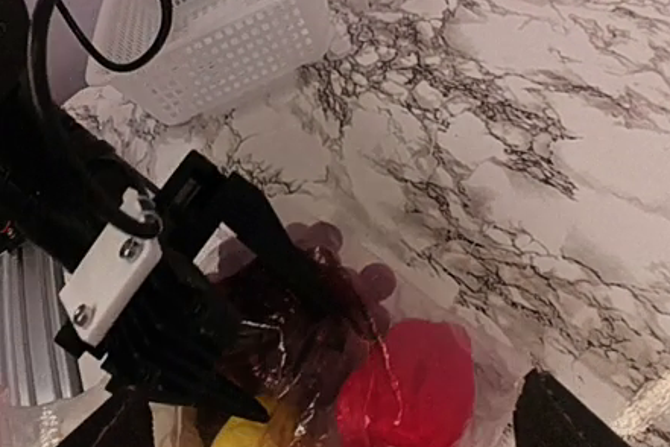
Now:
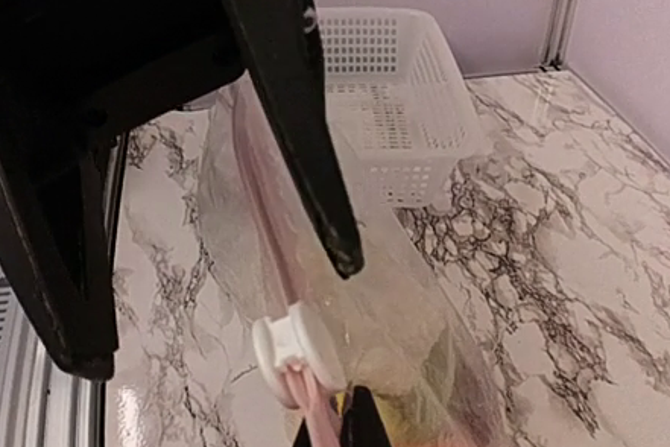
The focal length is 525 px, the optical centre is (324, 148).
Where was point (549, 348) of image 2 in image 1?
[491, 130]
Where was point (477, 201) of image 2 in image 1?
[376, 30]
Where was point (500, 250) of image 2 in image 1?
[411, 61]
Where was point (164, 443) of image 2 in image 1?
hidden
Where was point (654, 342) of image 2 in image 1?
[609, 83]
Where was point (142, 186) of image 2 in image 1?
hidden
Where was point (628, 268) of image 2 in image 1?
[554, 26]
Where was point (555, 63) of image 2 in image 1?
out of view
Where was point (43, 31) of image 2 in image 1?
moved
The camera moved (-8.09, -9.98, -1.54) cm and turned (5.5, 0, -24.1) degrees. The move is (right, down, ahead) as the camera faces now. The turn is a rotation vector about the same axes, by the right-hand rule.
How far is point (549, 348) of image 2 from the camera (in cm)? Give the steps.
In image 1: (491, 130)
Lens distortion: too large to triangulate
Depth: about 41.4 cm
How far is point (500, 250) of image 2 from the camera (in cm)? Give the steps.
In image 1: (411, 61)
Lens distortion: too large to triangulate
Depth: about 51.1 cm
